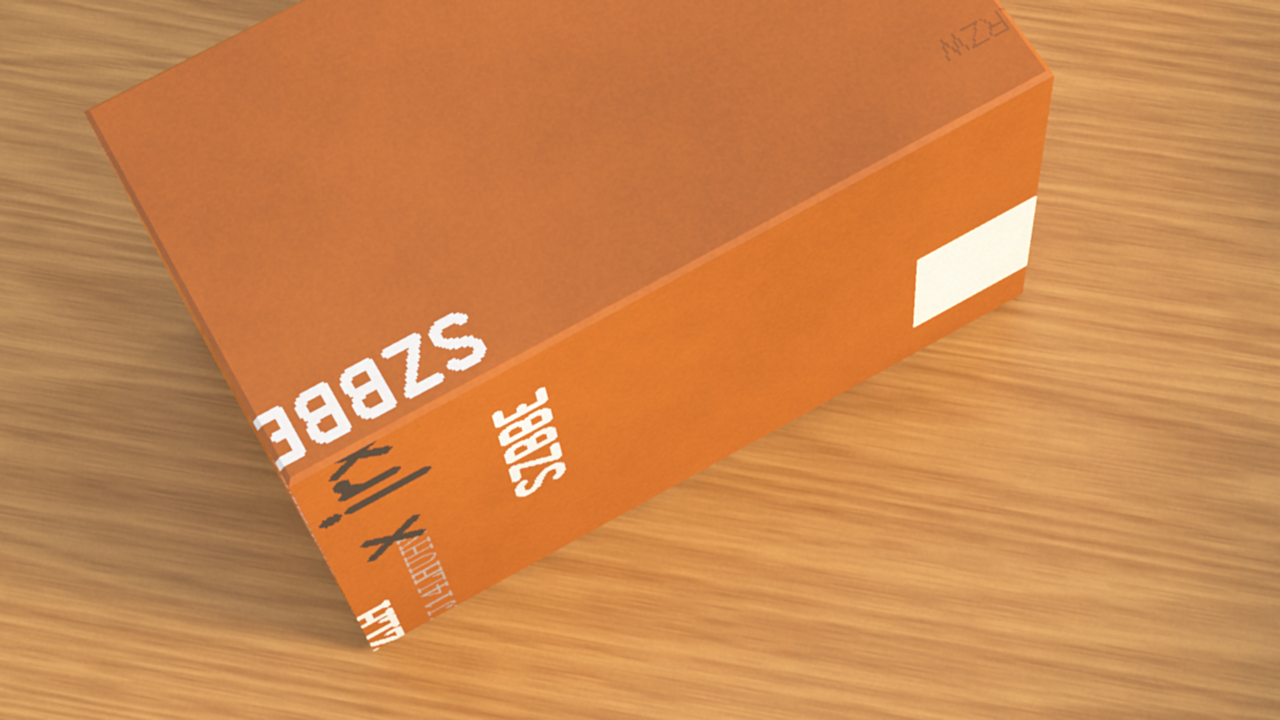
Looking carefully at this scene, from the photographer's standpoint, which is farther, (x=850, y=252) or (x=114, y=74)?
(x=114, y=74)

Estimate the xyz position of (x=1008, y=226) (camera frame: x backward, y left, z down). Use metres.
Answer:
(-0.405, -0.056, -0.020)

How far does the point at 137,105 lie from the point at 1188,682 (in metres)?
0.18

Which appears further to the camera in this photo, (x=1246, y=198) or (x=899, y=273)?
(x=1246, y=198)

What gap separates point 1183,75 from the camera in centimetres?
44.7

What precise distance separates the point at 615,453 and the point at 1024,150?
0.07 metres

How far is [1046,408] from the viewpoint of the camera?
0.42 m

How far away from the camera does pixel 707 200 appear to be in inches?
14.28

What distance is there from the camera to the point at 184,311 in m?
0.44

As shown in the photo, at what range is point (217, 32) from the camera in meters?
0.46

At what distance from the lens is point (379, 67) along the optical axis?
37.5 cm

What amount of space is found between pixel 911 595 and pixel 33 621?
138 millimetres

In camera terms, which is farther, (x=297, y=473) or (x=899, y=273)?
(x=899, y=273)

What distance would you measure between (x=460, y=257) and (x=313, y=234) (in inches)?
0.82

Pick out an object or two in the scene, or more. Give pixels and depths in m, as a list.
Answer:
- box [568, 246]: 0.361 m

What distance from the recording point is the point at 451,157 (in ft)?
1.21

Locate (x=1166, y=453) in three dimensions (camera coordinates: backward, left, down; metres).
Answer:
(-0.420, -0.083, 0.015)

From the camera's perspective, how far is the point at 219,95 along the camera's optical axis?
1.229 ft
